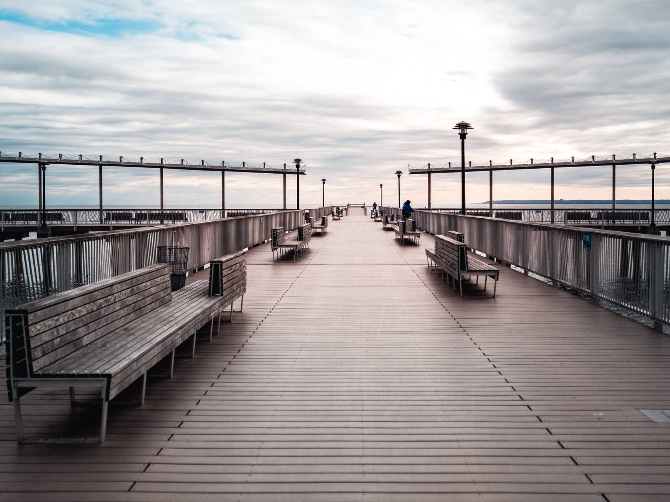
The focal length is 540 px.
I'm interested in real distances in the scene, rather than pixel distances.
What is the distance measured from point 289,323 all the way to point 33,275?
3.09 metres

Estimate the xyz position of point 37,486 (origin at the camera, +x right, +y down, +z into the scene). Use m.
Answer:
(-1.67, 1.33, 3.07)

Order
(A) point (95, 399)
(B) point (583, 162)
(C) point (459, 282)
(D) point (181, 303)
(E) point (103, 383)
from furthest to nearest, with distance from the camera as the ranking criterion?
(B) point (583, 162), (C) point (459, 282), (D) point (181, 303), (A) point (95, 399), (E) point (103, 383)

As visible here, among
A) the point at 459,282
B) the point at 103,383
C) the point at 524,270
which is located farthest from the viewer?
the point at 524,270

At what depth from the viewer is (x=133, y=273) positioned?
17.7 ft

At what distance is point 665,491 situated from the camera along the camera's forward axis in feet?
9.76

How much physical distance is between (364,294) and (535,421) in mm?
5718

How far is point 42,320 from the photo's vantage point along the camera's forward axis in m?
3.64

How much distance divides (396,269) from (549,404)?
873 cm

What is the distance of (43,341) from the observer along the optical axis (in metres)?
3.66

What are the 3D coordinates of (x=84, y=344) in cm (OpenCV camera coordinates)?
(-195, 73, 424)

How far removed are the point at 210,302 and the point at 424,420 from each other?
3.29m

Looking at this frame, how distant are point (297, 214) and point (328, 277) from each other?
61.3 ft

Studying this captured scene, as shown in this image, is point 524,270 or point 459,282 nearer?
point 459,282

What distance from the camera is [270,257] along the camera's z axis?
16.0m

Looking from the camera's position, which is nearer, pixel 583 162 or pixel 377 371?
pixel 377 371

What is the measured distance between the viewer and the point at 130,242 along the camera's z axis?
9097 mm

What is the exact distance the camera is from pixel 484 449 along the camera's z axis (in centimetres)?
349

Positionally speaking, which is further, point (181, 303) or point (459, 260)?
point (459, 260)

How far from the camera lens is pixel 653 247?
6.79m

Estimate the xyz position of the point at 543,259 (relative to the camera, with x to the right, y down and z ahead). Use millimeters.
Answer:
(4188, 171, 10898)

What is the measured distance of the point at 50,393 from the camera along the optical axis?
15.0 feet

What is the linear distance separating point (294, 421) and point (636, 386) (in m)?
2.98
